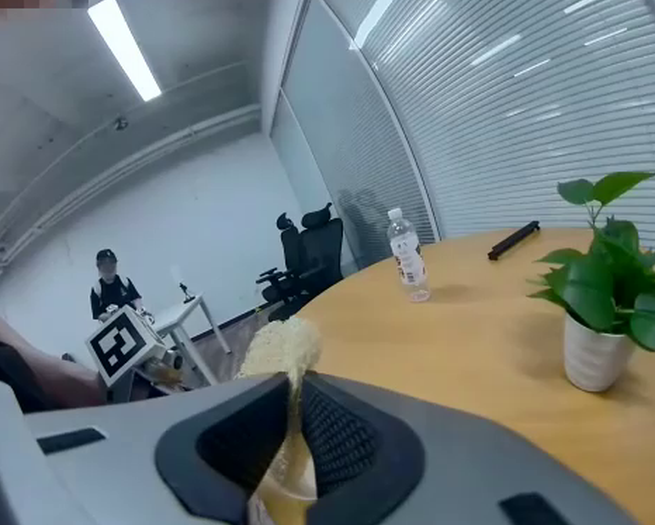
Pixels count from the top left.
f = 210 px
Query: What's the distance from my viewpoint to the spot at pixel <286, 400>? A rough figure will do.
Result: roughly 95 millimeters
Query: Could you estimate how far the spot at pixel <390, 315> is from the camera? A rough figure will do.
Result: roughly 500 millimeters
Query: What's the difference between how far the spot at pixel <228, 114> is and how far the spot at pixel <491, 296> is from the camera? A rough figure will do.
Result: roughly 2173 millimeters
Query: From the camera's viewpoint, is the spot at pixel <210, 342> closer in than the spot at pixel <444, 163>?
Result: no
